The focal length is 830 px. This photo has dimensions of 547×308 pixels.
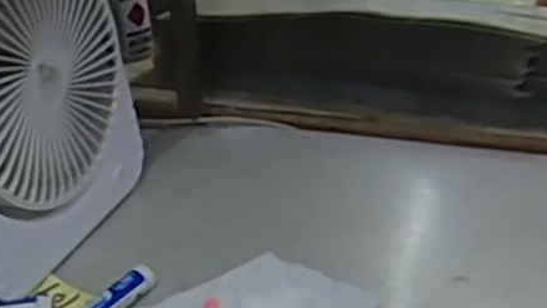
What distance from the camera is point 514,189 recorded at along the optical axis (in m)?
0.64

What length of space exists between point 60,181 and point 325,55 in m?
0.31

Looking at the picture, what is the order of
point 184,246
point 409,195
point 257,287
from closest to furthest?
point 257,287 < point 184,246 < point 409,195

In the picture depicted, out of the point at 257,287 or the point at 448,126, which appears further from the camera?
the point at 448,126

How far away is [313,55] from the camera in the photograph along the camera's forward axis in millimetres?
772

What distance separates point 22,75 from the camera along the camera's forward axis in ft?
1.65

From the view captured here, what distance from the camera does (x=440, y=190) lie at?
64.0 cm

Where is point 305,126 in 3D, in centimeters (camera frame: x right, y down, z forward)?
(2.8, -2.5, 74.3)

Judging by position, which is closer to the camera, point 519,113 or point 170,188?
point 170,188

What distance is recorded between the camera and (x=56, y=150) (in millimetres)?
538

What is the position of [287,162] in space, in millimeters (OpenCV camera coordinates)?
(12, 6, 675)

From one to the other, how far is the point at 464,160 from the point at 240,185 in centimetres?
18.8

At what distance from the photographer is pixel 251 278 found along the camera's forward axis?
1.702ft

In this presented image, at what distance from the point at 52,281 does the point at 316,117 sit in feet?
1.01

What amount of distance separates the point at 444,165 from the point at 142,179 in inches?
9.64

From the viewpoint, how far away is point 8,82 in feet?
1.60

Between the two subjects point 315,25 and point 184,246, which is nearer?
point 184,246

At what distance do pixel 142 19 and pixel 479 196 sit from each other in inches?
17.25

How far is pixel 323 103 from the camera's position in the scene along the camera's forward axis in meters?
0.82

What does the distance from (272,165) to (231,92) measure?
0.17 metres

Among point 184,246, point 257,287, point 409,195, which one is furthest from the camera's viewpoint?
point 409,195

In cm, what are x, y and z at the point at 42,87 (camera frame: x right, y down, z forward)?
(-14.5, -4.2, 52.1)

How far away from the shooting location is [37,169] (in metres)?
0.52
